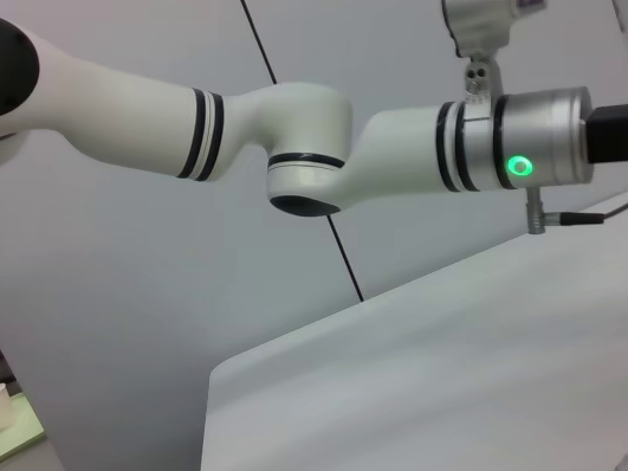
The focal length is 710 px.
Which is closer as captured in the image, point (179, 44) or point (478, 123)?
point (478, 123)

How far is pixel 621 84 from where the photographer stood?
849mm

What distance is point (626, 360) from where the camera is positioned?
51.1 cm

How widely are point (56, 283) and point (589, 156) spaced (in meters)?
0.60

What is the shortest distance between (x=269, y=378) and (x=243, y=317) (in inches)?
5.21

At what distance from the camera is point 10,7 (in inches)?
29.70

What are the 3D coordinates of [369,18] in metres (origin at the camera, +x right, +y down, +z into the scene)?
(0.063, -0.245, 0.806)

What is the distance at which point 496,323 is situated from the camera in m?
0.65

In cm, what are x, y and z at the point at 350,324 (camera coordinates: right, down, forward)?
(4.1, 9.9, 79.5)

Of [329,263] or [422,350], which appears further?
[329,263]

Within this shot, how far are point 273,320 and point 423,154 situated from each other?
17.08 inches

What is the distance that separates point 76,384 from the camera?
0.84 metres

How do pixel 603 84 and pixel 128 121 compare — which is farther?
pixel 603 84

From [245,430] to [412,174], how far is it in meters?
0.30

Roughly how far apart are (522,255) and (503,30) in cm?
41.5

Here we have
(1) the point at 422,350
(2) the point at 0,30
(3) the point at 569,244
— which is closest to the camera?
(2) the point at 0,30

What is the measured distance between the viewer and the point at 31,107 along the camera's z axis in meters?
0.46

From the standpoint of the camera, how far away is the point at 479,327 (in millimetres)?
659

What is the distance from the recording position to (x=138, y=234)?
0.82 meters

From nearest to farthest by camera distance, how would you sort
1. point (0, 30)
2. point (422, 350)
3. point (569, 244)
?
point (0, 30) < point (422, 350) < point (569, 244)

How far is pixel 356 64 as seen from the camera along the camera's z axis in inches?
32.08

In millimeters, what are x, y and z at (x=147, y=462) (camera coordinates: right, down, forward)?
(-198, 270, 873)

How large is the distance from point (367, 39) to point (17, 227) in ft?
1.44
